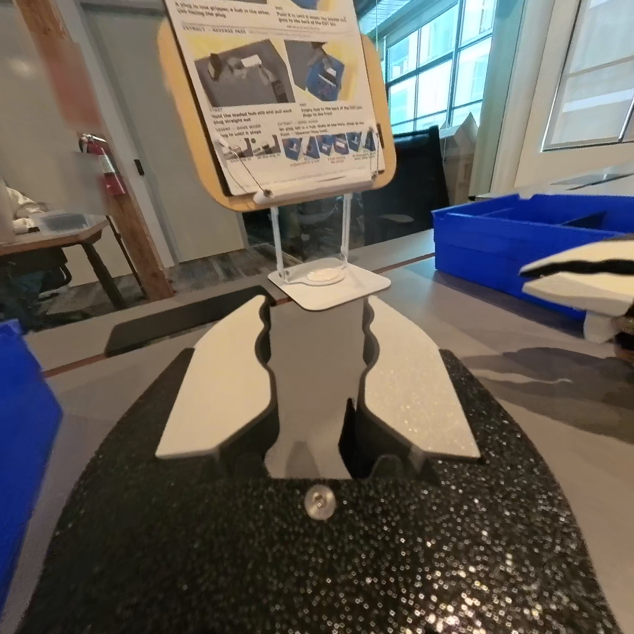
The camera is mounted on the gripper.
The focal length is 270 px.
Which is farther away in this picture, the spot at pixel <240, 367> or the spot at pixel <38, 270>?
Farther: the spot at pixel <38, 270>
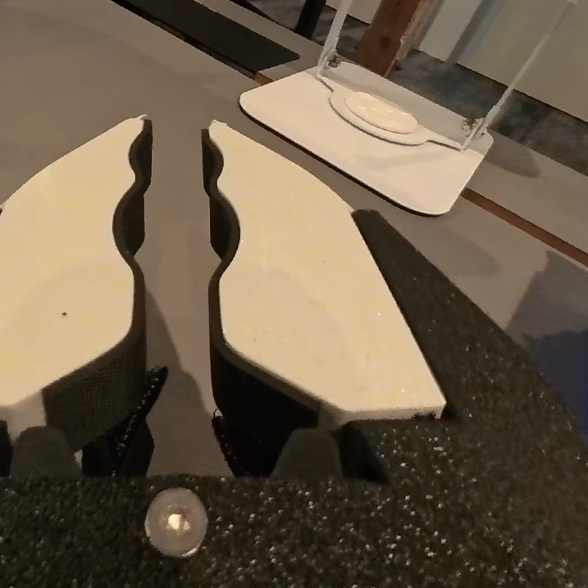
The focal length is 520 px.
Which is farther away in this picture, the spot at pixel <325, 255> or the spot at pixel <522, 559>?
Farther: the spot at pixel <325, 255>
